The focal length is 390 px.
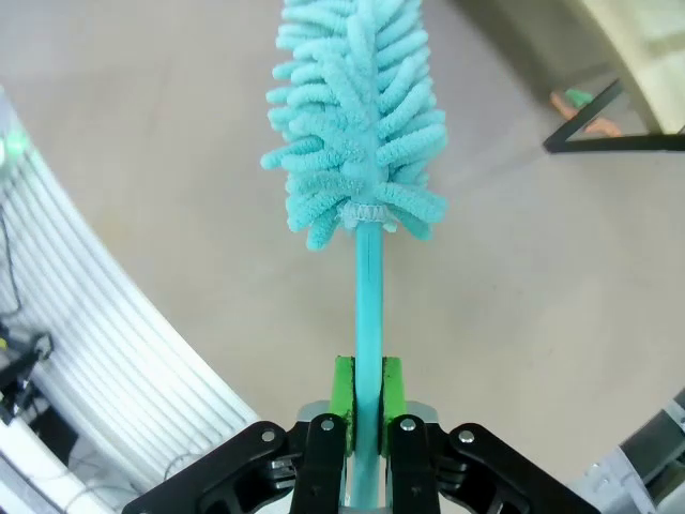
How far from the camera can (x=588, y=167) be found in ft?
0.984

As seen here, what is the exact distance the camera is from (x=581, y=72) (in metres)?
0.276

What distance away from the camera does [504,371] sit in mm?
360

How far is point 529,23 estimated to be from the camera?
0.883 ft

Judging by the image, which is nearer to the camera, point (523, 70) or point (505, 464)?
point (505, 464)

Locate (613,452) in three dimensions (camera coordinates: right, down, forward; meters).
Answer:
(1.032, 0.704, 1.082)

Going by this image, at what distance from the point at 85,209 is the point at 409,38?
36.6 cm

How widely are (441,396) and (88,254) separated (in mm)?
529

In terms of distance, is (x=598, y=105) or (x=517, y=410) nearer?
(x=598, y=105)

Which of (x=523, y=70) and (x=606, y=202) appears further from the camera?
(x=606, y=202)

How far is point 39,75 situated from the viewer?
30.3 cm

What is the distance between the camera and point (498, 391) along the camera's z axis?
36.7cm

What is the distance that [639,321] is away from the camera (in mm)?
336

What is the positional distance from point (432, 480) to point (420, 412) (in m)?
0.030

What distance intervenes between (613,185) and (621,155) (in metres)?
0.031

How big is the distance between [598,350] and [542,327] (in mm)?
87

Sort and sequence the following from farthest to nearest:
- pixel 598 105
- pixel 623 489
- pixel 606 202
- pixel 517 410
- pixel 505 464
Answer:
pixel 623 489, pixel 517 410, pixel 606 202, pixel 598 105, pixel 505 464

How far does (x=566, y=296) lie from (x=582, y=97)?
0.190 m

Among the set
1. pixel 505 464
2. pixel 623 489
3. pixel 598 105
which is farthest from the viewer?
pixel 623 489

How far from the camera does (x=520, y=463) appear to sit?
85 millimetres

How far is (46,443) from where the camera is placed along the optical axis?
1.773 ft

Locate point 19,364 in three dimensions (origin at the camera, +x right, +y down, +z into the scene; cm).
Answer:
(-45.7, 14.0, 40.2)

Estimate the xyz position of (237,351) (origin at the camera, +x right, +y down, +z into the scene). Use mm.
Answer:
(-104, 85, 372)
